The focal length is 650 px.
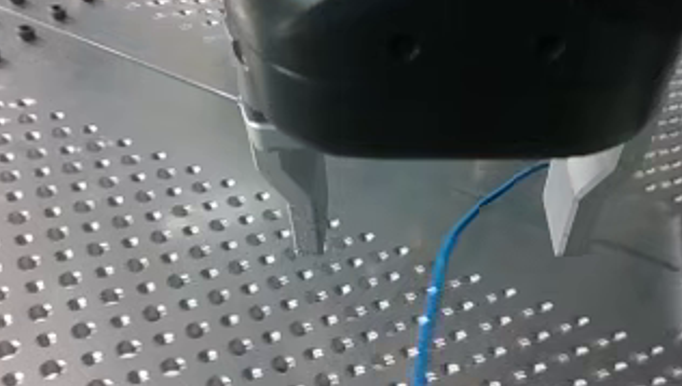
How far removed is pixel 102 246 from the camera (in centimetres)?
31.5

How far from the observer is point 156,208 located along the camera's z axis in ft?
1.107

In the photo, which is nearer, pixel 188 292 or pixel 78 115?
pixel 188 292

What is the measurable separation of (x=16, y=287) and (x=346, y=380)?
14.6cm

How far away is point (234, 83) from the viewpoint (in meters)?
0.425

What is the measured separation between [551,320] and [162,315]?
0.190 meters

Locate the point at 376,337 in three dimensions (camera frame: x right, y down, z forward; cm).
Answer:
(1.7, 6.7, 30.3)

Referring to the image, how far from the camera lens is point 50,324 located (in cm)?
28.0

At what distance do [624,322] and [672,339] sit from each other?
0.086 ft

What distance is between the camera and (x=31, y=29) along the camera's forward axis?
417 millimetres

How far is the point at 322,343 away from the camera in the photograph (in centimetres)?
29.5

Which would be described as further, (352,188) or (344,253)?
(352,188)

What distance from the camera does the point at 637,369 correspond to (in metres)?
0.316

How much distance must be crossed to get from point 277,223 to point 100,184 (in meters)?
0.090

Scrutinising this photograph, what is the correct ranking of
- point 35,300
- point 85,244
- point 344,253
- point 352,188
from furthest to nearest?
point 352,188
point 344,253
point 85,244
point 35,300

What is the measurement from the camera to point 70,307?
291 mm

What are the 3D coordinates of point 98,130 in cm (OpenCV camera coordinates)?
(-13.1, -3.4, 37.0)

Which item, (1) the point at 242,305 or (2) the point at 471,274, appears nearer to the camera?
(1) the point at 242,305

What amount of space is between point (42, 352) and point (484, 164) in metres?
0.267

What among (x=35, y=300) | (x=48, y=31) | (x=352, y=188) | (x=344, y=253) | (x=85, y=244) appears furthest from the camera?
(x=48, y=31)

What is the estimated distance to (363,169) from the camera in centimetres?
38.9

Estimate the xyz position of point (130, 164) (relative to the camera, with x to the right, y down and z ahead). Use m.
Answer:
(-0.110, -0.015, 0.356)

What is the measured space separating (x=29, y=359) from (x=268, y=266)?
0.107 m
